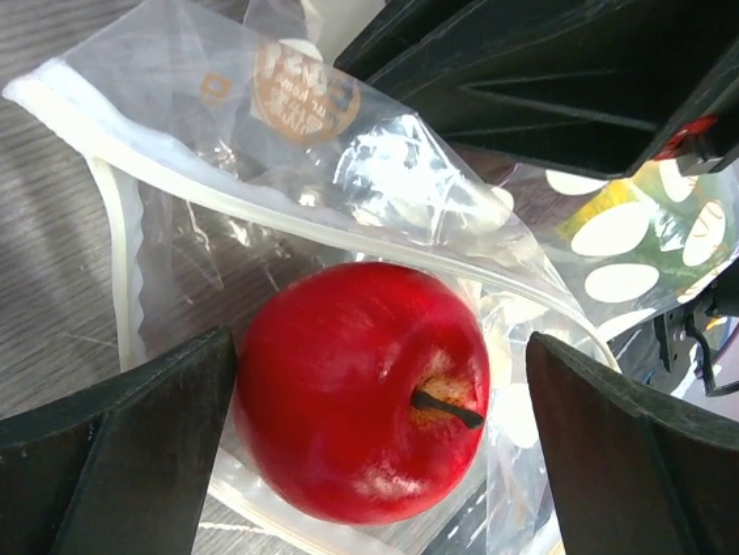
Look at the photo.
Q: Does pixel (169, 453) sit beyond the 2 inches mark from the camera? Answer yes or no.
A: Yes
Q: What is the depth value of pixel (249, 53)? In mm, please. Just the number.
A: 120
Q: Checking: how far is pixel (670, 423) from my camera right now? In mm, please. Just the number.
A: 78
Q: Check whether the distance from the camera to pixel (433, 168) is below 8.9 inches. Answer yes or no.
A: Yes
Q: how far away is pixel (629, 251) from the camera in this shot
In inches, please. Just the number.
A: 7.8
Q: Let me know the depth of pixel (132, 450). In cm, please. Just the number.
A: 9.0
